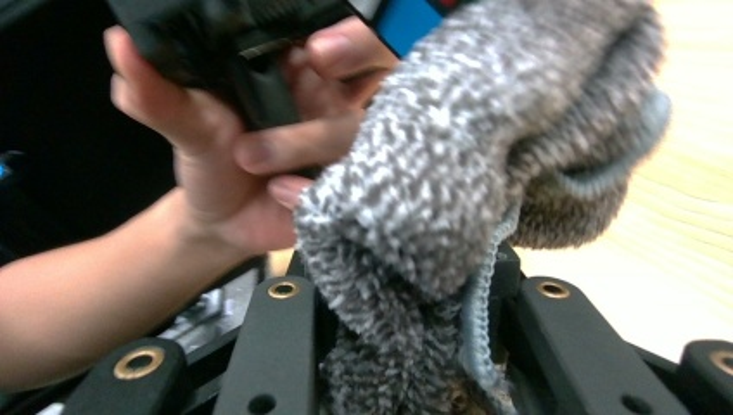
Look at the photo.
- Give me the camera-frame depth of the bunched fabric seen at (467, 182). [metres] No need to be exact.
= 0.06
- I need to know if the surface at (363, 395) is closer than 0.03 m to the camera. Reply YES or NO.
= NO
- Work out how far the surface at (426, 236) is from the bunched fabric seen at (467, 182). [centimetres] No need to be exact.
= 1
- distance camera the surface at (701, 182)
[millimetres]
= 204
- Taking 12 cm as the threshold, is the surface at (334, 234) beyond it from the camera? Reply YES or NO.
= NO
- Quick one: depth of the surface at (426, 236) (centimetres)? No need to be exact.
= 6
